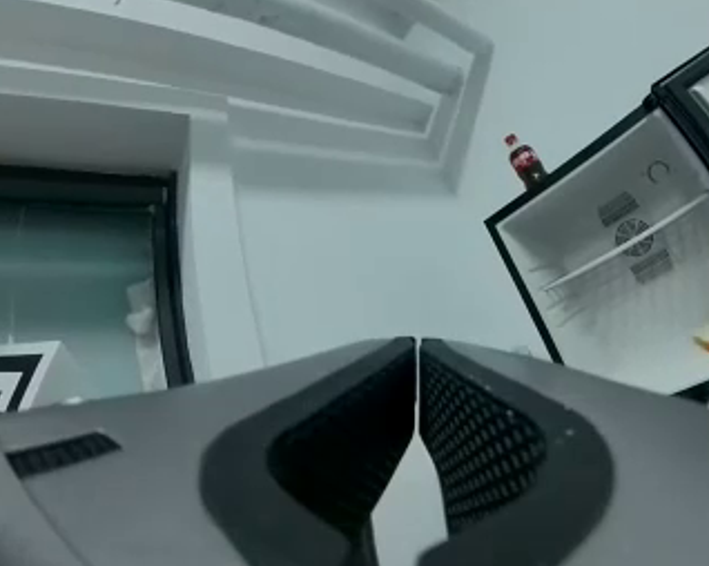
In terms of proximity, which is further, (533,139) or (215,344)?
(533,139)

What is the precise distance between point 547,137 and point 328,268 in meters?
0.839

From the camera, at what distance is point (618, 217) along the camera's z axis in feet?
1.929

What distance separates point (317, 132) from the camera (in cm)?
113.7

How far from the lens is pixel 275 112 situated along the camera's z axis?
3.541 ft

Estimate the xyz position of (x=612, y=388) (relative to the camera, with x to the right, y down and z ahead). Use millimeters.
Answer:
(58, 29, 67)

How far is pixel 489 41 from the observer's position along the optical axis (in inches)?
40.09

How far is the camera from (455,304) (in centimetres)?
113.9

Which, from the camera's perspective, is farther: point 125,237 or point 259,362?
point 125,237

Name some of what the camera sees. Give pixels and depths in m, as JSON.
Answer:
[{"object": "cola bottle", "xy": [522, 161], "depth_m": 0.630}, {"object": "fridge", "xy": [656, 264], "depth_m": 0.542}]

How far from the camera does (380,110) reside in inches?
49.92

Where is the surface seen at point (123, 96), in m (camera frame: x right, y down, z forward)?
(-0.631, -0.433, 0.737)

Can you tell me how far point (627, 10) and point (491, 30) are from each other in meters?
0.567

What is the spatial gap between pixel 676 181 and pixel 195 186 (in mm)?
1085

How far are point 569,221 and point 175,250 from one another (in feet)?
3.482

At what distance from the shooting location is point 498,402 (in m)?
0.074

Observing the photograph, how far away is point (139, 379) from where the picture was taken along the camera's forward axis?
2.855 ft
